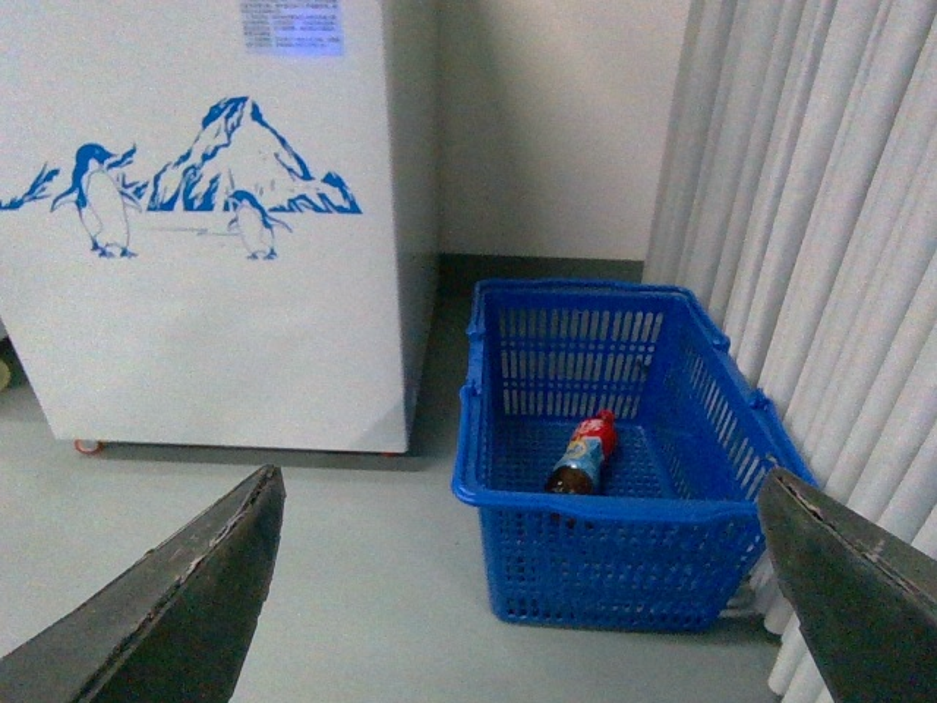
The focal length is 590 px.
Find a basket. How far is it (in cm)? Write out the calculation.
Pixel: (615, 573)
Edge pixels: (459, 443), (810, 472)
Span in the image = √((810 - 459)² + (472 - 443)²) = 352 px
Real span ≈ 32.4 cm
Distance from the camera = focal length · real span / span in the image = 590 · 32.4 / 352 = 54.3 cm
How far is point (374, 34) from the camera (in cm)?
55.3
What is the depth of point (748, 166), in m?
0.672
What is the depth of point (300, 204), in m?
0.637
